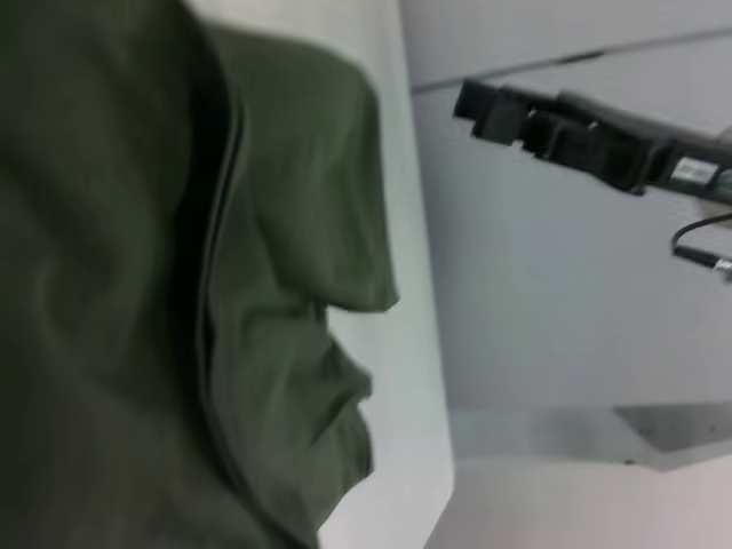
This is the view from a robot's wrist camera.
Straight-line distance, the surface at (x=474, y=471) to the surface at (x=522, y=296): 161.1 cm.
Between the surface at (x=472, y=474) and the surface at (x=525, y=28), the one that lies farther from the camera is the surface at (x=472, y=474).
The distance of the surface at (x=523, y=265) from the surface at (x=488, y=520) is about 175.6 cm.
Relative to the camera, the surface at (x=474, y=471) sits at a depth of 224.1 cm.
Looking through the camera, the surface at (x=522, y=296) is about 75.9 cm away.
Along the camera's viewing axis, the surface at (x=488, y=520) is 229.5 cm out.
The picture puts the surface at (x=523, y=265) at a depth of 75.6 cm.
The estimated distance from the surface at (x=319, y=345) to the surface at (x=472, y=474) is 201.2 cm.
